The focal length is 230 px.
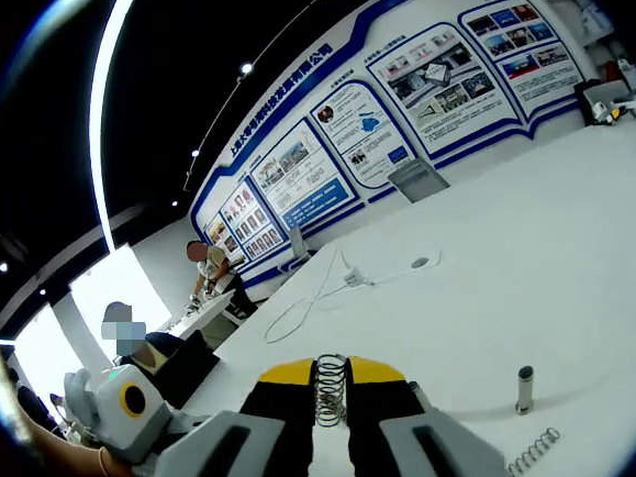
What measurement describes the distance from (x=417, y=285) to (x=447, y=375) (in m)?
0.217

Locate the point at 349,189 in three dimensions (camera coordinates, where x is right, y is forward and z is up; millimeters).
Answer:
(332, 2389, 518)

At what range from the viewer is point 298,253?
2.857 meters

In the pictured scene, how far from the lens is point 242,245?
387.1 cm

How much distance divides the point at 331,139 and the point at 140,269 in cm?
409.7

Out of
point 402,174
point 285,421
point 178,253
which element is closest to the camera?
point 285,421

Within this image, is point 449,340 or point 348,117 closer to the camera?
point 449,340

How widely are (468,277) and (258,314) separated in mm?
736

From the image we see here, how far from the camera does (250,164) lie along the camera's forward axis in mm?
2925

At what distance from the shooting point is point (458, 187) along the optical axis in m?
0.774

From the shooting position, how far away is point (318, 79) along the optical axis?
195.6 centimetres

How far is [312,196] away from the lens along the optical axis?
8.752ft

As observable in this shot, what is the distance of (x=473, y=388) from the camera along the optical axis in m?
0.144

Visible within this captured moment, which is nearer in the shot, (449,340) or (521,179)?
(449,340)

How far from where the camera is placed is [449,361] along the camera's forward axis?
0.642ft

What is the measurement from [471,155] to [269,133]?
2.203 metres

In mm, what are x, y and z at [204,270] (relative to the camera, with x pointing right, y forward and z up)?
(-1366, 2529, -373)

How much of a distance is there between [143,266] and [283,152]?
3508 millimetres

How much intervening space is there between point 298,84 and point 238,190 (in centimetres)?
180.0

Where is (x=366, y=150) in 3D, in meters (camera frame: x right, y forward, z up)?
(0.458, 2.098, 0.864)

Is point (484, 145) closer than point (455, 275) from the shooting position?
No

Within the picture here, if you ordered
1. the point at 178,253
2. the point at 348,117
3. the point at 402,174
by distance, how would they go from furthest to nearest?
the point at 178,253 → the point at 348,117 → the point at 402,174

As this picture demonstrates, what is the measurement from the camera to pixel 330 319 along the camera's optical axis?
471 millimetres
